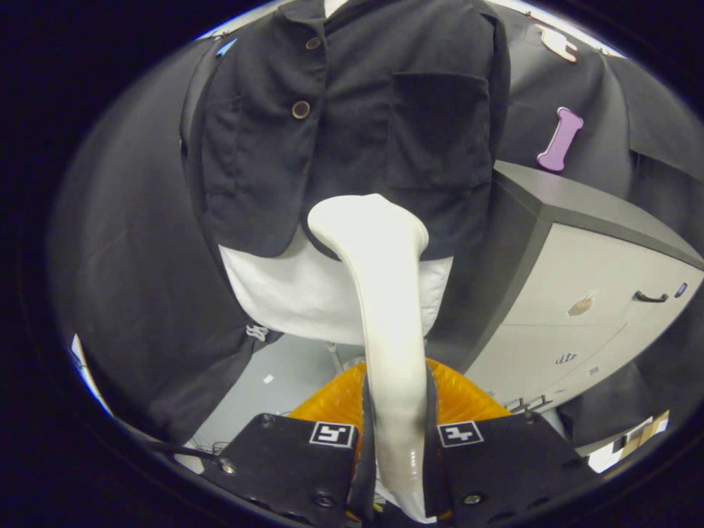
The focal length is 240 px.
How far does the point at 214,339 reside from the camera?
86.0 centimetres

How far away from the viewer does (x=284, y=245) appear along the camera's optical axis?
0.287m

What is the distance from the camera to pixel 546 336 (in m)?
0.238

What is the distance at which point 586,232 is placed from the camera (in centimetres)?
13.8

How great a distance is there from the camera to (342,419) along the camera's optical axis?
7.6 centimetres

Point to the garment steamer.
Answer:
[382, 293]

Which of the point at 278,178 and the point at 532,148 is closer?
the point at 278,178

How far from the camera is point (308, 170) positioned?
0.239 meters

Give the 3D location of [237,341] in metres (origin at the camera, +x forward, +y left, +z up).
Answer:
(0.971, 0.564, -0.404)

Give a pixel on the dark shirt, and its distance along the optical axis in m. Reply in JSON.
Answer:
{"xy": [337, 132], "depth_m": 0.214}

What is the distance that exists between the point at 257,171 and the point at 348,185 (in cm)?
12.0

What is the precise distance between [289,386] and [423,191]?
36.66 inches

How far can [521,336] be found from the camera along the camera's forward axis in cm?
24.9

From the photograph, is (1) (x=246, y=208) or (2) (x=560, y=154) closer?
(1) (x=246, y=208)

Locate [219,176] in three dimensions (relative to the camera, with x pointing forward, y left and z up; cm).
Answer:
(26.9, 19.4, 13.7)

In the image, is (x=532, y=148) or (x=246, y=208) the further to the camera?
(x=532, y=148)

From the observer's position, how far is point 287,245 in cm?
28.8

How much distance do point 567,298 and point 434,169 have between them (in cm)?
23.8

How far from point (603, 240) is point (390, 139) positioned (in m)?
0.257
